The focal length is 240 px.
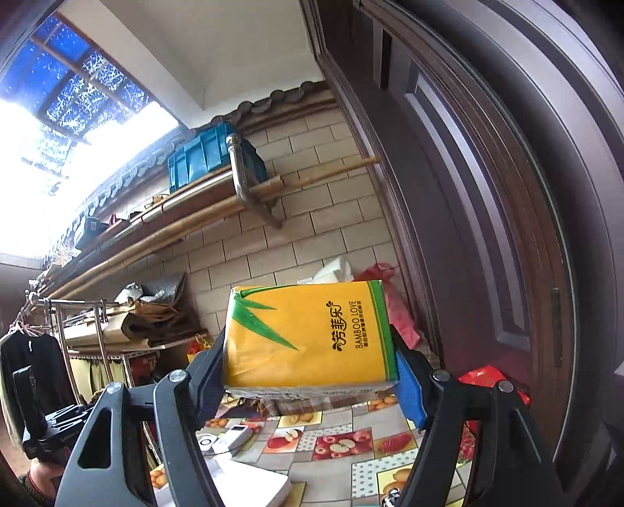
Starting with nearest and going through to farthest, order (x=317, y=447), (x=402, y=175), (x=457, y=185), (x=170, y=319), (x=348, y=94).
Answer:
(x=317, y=447), (x=457, y=185), (x=402, y=175), (x=348, y=94), (x=170, y=319)

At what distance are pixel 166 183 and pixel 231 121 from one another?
2.148 ft

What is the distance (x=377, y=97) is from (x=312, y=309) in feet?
3.925

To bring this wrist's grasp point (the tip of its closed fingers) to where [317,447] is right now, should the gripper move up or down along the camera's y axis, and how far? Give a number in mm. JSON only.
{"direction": "down", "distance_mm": 457}

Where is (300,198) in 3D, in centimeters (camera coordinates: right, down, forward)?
(-5.1, -37.0, 131.3)

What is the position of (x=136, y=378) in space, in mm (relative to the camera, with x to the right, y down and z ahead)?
(-955, 627, 964)

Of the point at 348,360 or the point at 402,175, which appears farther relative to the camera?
the point at 402,175

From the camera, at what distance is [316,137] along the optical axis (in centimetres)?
135.2

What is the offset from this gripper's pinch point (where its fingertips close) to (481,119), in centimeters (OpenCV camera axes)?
(45.0, -42.1, 29.7)

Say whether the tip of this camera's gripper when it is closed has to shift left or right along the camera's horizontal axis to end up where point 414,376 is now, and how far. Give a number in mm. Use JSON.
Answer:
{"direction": "right", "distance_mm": 36}

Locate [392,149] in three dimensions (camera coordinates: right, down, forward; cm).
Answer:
(34.0, -47.5, 87.5)

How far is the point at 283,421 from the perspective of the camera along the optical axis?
2.359ft

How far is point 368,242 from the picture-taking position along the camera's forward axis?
1228 mm

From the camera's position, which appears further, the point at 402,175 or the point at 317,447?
the point at 402,175

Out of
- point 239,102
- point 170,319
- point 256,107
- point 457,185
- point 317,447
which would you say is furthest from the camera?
point 239,102

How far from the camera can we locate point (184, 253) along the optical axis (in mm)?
1403

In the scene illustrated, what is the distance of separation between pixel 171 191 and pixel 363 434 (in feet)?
3.880

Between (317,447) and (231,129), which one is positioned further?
(231,129)

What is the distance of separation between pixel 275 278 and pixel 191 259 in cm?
58.0

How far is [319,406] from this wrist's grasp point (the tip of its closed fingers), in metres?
0.882

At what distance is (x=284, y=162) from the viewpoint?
136.5 centimetres

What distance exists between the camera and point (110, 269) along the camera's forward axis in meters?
1.075

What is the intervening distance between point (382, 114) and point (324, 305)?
110.3cm

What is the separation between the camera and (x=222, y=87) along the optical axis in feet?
4.910

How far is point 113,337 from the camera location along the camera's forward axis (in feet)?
2.560

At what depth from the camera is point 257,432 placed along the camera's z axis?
65.8 cm

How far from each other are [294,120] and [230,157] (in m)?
0.781
